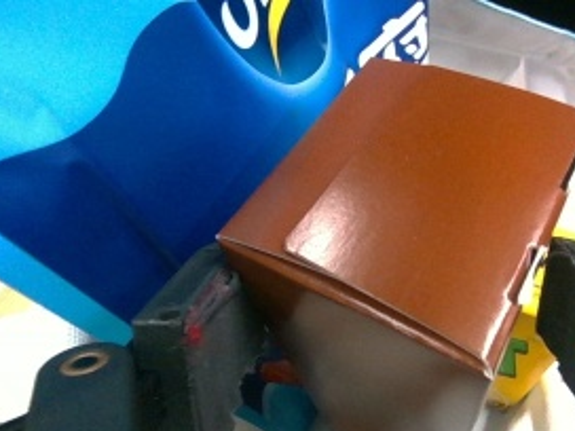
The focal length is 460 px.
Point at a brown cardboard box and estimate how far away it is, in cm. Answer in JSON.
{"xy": [390, 227], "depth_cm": 7.6}
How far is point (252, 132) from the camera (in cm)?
10.2
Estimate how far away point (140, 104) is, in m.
0.077
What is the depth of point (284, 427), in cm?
18.3
